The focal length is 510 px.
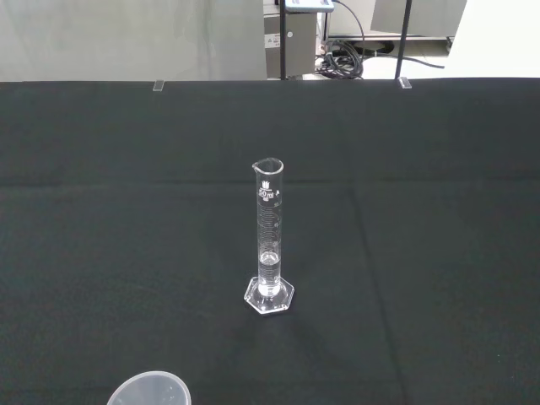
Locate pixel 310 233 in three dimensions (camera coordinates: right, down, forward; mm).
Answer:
(54, 42, 717)

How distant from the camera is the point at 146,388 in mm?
441

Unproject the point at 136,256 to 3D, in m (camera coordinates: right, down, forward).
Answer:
(-0.179, 0.070, 0.680)

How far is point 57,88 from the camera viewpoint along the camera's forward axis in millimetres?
1016

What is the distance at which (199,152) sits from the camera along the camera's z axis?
0.862 metres

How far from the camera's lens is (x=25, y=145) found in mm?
868

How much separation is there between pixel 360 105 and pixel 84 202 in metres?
0.532

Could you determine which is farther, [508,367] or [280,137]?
[280,137]

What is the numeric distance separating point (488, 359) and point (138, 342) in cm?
38.7

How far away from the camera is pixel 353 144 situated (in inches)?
34.86

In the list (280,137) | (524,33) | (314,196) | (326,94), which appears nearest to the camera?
(314,196)

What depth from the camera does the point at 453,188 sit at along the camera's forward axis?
79.8cm

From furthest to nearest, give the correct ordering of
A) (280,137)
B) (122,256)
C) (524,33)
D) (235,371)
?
(524,33), (280,137), (122,256), (235,371)

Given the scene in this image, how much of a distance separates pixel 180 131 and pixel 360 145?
0.315 m

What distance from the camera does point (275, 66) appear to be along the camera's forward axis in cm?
217.7

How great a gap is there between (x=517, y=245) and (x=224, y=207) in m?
0.409

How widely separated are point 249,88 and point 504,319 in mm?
641

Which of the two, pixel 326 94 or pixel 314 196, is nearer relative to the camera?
pixel 314 196

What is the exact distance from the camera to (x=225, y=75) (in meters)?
1.821

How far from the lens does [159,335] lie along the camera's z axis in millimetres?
587

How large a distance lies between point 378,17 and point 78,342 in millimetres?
1938

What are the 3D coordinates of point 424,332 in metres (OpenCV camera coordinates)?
(0.175, 0.148, 0.597)
